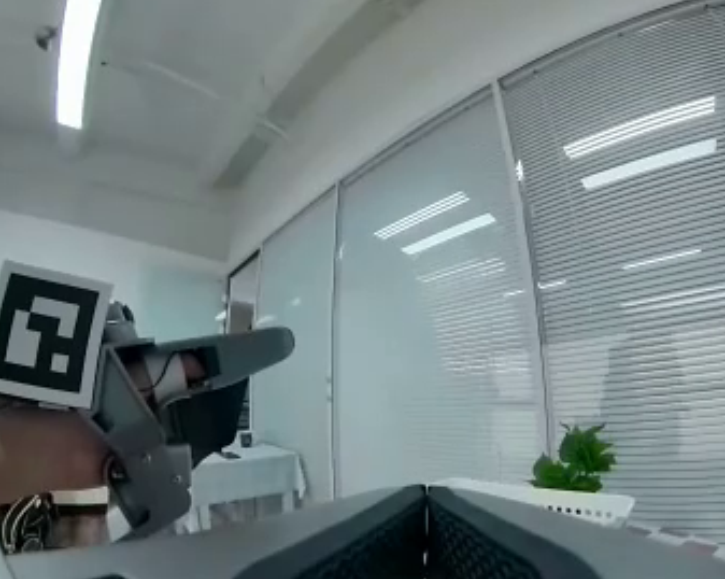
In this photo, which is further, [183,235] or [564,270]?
[183,235]

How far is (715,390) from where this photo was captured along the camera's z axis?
0.479 meters

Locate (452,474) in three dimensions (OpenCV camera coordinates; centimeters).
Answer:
(30.9, 67.4, 103.1)

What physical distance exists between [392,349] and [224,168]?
10.100 feet

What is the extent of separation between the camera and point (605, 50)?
0.896 meters

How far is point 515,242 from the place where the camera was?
1.052 metres

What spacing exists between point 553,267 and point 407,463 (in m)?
0.950

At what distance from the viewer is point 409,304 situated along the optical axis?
138.7cm

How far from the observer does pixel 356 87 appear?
2.285 metres

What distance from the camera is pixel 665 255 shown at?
2.147 ft

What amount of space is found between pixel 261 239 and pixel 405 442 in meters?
2.227

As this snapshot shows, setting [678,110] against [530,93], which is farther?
[530,93]

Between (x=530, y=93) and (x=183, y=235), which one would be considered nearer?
(x=530, y=93)

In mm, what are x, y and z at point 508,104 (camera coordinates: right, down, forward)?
(576, -803, 1208)

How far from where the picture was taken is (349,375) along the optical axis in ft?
5.276

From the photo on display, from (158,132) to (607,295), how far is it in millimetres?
3979

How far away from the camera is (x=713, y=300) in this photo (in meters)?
0.532

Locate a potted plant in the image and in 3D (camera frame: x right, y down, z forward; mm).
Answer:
(573, 463), at (480, 404, 583)
